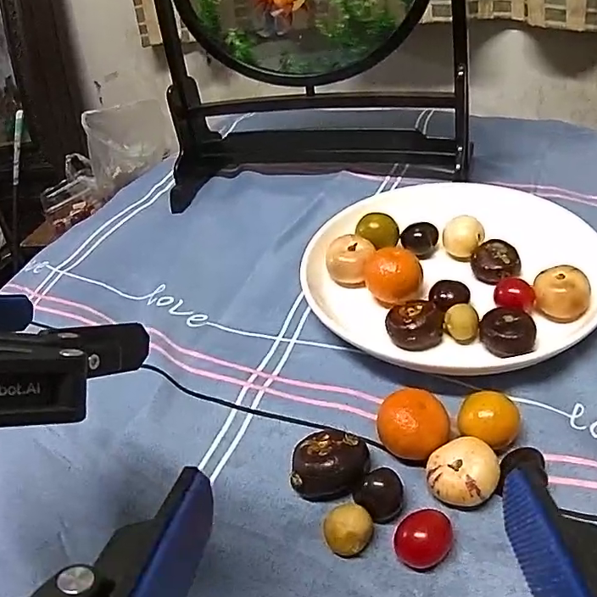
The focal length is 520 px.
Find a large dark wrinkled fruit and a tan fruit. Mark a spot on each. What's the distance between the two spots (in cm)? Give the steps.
Large dark wrinkled fruit: pixel (331, 463), depth ≈ 29.4 cm
Tan fruit: pixel (462, 471), depth ≈ 27.8 cm
Difference in the image plane ≈ 7.3 cm
Depth difference = 29.4 - 27.8 = 1.6 cm
Total distance = √(difference in the image plane² + depth difference²) = √(7.3² + 1.6²) = 7.5 cm
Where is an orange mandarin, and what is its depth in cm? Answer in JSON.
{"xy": [413, 421], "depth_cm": 30.3}
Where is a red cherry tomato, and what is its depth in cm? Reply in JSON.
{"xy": [421, 537], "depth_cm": 25.4}
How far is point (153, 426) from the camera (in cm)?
35.2
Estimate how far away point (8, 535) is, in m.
0.29
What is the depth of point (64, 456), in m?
0.34
